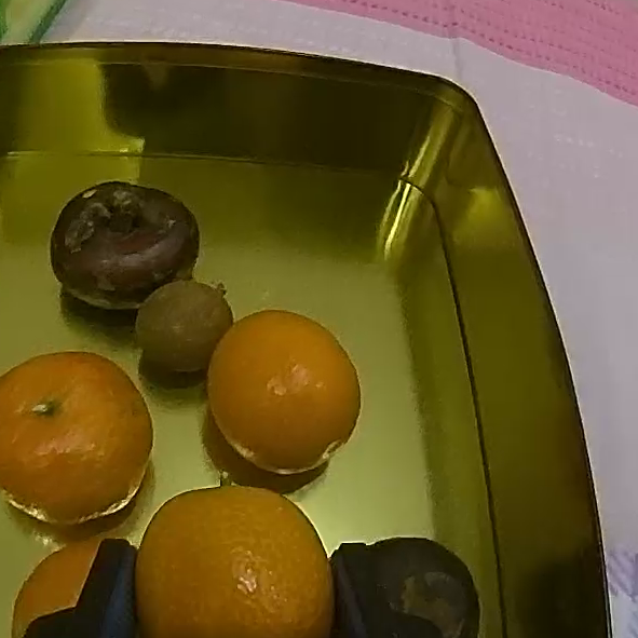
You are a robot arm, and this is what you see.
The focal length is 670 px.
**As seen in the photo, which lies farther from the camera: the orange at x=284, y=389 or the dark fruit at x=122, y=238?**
dark fruit

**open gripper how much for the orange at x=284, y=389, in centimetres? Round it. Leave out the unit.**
4

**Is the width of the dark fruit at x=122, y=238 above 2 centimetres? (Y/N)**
Y.

